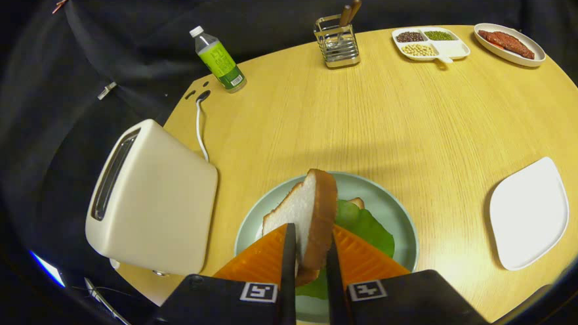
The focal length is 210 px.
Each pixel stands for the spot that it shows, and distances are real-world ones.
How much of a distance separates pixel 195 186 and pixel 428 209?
29.5 centimetres

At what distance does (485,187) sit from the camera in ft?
0.572

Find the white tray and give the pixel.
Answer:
[529, 213]

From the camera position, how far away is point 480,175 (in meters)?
0.184

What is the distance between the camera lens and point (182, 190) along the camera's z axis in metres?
0.256

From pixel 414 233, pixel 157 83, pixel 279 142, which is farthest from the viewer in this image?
pixel 157 83

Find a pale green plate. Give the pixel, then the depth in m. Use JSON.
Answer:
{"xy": [403, 218], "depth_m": 0.189}

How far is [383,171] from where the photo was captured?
251mm

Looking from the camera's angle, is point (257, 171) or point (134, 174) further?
point (257, 171)

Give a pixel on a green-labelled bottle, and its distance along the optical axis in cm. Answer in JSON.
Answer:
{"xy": [220, 60], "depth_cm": 43.5}

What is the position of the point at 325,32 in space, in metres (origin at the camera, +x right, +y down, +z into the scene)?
(0.064, -0.286, 0.339)

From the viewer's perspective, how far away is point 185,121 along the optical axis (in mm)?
547

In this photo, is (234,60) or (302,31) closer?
(302,31)

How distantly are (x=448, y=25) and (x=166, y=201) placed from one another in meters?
0.746

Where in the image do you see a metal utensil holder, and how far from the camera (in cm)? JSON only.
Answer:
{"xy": [336, 43], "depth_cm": 36.5}

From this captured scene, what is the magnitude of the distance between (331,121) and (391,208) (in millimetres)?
187

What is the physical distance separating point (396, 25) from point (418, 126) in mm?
448

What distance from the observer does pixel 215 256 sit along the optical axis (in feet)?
0.898

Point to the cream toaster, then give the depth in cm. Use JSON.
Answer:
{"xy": [153, 198], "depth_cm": 20.9}

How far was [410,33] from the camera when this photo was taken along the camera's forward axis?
0.352 metres

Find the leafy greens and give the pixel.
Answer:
(367, 226)

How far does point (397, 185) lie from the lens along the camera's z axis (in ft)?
0.767

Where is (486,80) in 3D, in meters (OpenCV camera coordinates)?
(0.351, -0.159, 0.233)
